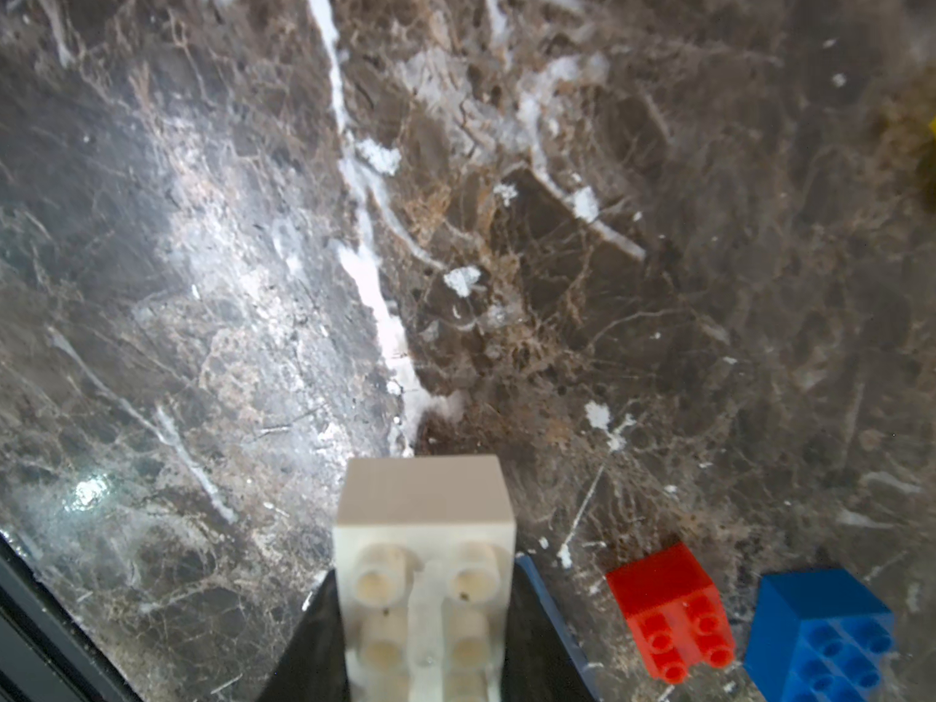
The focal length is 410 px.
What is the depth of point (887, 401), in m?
0.139
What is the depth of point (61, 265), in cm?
12.2
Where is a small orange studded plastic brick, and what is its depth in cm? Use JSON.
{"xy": [662, 588], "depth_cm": 14.7}
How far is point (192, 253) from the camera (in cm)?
12.1
